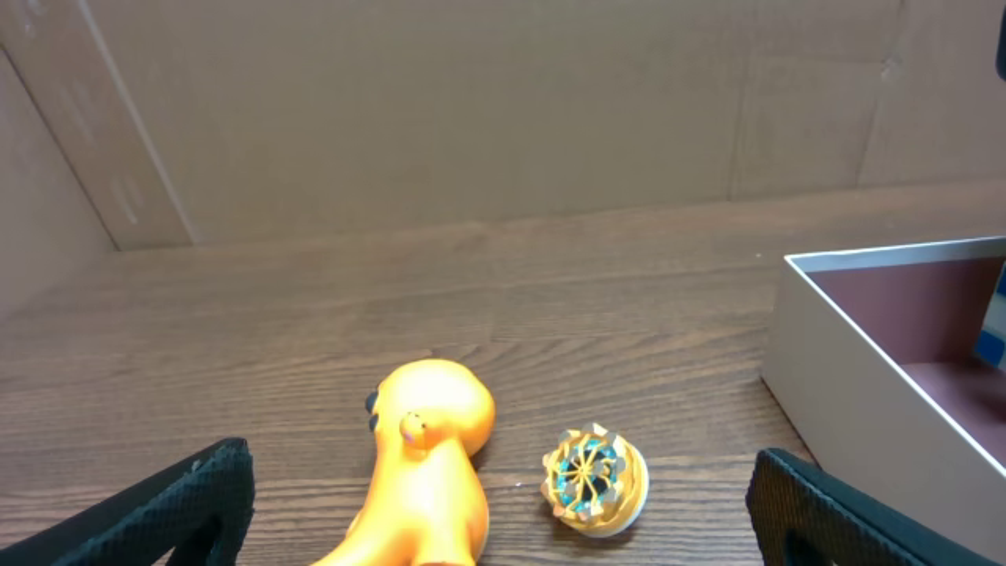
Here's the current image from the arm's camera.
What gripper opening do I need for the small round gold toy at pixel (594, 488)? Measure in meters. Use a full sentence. To fit around the small round gold toy at pixel (594, 488), the fingers should spread 0.050 meters.
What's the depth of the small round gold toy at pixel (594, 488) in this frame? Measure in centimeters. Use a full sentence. Along the camera's viewing axis, the small round gold toy at pixel (594, 488) is 24.5 centimeters out.
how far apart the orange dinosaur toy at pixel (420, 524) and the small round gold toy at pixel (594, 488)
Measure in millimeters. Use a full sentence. The distance of the orange dinosaur toy at pixel (420, 524) from the small round gold toy at pixel (594, 488) is about 88 millimeters.
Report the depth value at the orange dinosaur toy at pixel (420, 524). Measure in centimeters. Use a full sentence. The orange dinosaur toy at pixel (420, 524) sits 20.3 centimeters from the camera.
